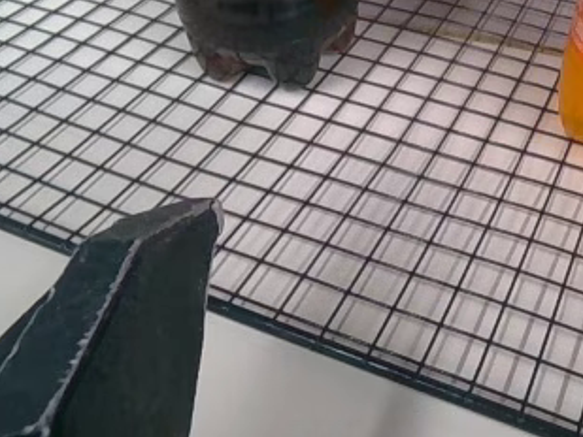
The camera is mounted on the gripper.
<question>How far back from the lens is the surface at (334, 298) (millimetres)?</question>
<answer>199mm, roughly.</answer>
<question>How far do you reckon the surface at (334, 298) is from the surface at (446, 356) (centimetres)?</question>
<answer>~3.3cm</answer>
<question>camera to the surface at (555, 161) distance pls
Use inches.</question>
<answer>Approximately 9.1in.</answer>
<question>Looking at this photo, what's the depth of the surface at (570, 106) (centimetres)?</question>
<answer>22.8cm from the camera.</answer>
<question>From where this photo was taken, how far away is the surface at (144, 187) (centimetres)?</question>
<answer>I'd say 23.3cm.</answer>
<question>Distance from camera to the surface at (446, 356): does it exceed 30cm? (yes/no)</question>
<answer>No</answer>
